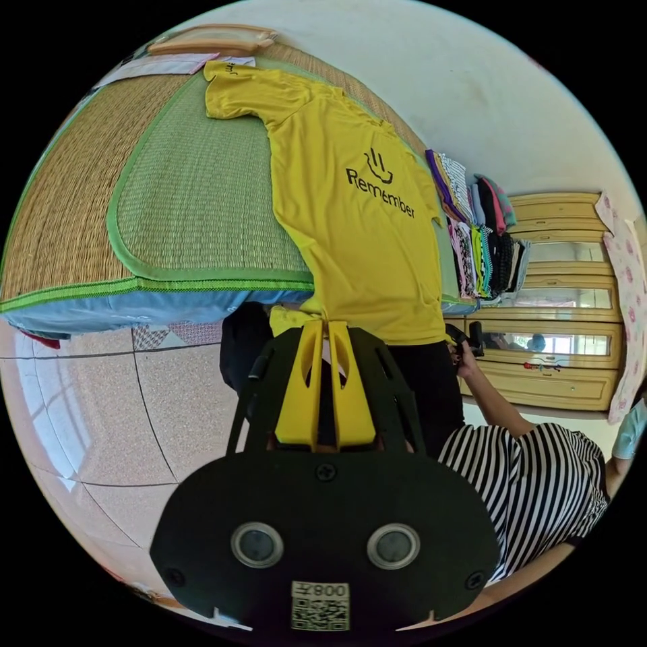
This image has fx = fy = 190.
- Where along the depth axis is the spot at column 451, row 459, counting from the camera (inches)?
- ~10.6 inches
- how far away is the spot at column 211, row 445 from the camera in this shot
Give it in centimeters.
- ~56.8 centimeters
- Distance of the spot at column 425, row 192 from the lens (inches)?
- ~21.3 inches
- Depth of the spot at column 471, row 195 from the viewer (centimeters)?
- ~82.6 centimeters
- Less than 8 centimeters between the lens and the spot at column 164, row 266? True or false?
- False
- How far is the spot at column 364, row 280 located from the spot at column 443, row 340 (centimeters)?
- ~33.3 centimeters
